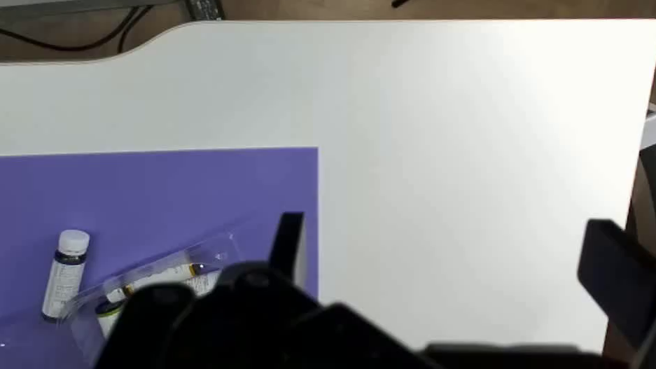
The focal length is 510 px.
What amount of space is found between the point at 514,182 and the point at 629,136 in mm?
143

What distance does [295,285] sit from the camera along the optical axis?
0.383 ft

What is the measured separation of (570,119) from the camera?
0.520 m

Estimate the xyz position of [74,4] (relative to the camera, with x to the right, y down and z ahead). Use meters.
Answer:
(-0.508, -0.362, 1.049)

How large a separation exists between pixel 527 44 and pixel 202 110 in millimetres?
309

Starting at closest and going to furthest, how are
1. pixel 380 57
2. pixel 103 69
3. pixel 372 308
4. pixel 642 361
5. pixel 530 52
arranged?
pixel 642 361
pixel 103 69
pixel 380 57
pixel 530 52
pixel 372 308

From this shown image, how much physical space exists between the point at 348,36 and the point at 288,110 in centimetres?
8.3

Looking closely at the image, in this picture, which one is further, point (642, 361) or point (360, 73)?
point (360, 73)

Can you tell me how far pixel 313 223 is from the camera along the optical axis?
0.491 m

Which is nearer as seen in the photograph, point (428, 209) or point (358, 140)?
point (358, 140)

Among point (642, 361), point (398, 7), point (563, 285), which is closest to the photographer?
point (642, 361)

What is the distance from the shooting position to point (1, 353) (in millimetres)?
470

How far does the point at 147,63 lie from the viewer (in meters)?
0.418

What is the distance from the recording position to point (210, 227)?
473 mm

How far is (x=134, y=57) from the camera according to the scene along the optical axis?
41.5cm

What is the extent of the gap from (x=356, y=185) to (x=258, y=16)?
2.642 feet

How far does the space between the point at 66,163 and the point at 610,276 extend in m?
0.413

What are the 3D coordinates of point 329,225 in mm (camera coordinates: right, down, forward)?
(2, 39, 496)

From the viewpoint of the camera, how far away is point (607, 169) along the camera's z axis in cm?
55.2

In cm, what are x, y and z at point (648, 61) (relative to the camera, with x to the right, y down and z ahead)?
(33.5, -12.8, 52.1)

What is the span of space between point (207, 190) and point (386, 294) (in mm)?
212

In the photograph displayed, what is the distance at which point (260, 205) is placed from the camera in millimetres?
475

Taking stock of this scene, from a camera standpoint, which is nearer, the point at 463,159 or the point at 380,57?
the point at 380,57
